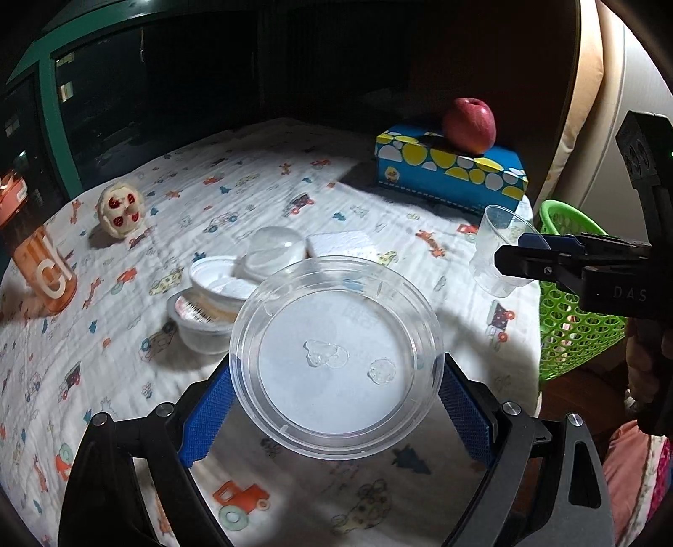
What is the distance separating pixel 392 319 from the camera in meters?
0.124

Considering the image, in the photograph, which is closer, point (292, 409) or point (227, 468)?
point (292, 409)

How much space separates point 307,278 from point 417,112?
461mm

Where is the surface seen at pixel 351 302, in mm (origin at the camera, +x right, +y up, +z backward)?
(8, -8, -130)

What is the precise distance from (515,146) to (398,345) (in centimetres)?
46.2

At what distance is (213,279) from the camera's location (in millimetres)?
210

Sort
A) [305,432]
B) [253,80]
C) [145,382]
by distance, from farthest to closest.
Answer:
[253,80] → [145,382] → [305,432]

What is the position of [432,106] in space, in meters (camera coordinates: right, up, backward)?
(0.182, 0.338, -0.377)

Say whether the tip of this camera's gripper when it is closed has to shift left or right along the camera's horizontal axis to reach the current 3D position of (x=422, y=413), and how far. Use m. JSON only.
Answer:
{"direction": "right", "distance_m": 0.038}

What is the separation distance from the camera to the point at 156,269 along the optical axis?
25.7 cm

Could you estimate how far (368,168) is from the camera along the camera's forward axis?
16.85 inches

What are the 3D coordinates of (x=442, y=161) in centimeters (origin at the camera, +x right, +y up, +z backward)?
(14.2, 16.7, -29.7)

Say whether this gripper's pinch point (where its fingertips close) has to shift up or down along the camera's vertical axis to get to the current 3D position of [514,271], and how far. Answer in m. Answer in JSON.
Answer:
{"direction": "up", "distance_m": 0.044}

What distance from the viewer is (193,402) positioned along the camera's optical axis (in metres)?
0.074

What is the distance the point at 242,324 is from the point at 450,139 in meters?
0.345

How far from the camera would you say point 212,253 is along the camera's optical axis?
0.906ft

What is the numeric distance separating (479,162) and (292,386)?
0.336 metres

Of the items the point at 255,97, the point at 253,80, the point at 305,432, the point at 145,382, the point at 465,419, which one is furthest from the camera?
the point at 255,97

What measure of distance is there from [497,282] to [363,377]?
0.120m

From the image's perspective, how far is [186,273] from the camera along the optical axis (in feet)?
0.836

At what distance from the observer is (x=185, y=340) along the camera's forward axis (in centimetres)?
17.0

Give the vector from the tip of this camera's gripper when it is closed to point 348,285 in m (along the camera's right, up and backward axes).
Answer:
(0.006, 0.035, -0.002)

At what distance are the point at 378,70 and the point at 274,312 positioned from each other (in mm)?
659

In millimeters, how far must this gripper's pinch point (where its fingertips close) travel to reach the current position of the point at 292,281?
43

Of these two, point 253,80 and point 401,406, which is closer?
point 401,406

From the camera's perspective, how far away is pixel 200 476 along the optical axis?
12.7 cm
